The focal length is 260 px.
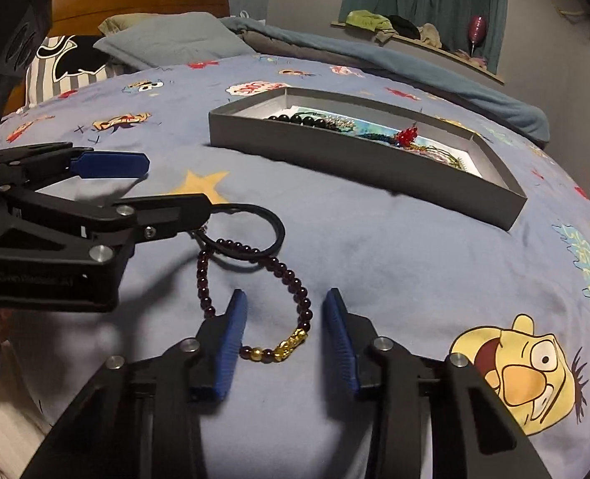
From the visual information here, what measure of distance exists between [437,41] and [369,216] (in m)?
2.576

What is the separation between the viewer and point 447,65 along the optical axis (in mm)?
1537

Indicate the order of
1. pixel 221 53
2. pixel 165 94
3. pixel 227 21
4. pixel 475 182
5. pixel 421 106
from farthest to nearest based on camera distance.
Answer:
pixel 227 21 → pixel 221 53 → pixel 421 106 → pixel 165 94 → pixel 475 182

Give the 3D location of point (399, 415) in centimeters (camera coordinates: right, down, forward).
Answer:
(2.7, 4.4, 4.9)

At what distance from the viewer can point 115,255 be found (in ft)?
0.194

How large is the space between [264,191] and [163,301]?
0.095 meters

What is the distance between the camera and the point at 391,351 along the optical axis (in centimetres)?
7.4

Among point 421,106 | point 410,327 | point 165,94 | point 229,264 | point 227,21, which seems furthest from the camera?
point 227,21

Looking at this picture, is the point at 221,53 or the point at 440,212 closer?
the point at 440,212

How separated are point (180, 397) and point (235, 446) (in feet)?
0.116

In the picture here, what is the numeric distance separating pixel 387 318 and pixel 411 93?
0.905 m

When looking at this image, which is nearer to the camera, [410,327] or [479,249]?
[410,327]

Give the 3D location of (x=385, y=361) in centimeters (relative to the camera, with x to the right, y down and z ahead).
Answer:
(2.9, 3.8, 7.0)

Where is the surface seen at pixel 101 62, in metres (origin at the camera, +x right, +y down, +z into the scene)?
(-0.714, -0.661, 0.565)

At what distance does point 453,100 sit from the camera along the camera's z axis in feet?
2.814

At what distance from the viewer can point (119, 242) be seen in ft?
0.211

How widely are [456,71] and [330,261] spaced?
2.463m

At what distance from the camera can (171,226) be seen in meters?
0.094

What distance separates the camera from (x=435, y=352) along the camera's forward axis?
9.4 centimetres

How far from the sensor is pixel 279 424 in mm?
76

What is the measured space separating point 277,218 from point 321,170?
7.2 cm

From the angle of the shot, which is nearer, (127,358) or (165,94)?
(127,358)

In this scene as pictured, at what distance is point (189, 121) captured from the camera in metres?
0.280
